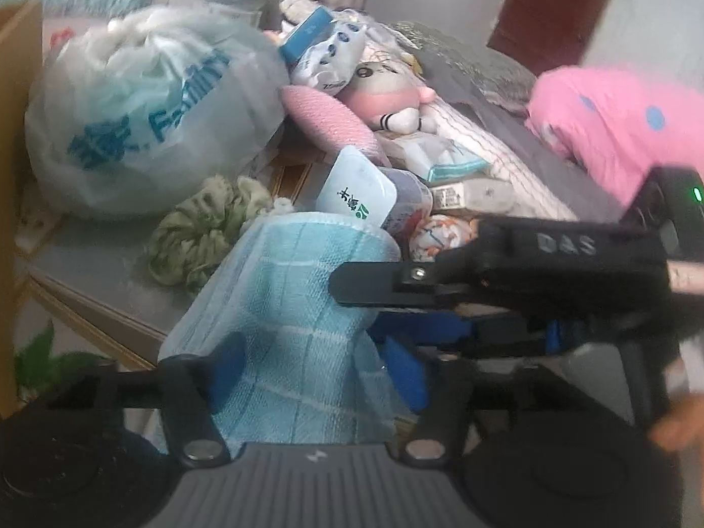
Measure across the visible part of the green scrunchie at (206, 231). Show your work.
Physical size ≈ 8.2 cm
Edges: (151, 279), (262, 184)
Size in pixels = √((262 - 151)² + (279 - 184)²) = 146 px
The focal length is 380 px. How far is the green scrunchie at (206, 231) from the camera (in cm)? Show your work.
Distance from the camera = focal length · physical size / size in pixels = 380 · 8.2 / 146 = 21.3 cm
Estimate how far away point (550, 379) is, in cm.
8.1
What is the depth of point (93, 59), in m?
0.183
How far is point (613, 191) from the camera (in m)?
0.483
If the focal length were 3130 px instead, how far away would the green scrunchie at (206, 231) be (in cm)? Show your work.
Distance from the camera = focal length · physical size / size in pixels = 3130 · 8.2 / 146 = 175.8 cm
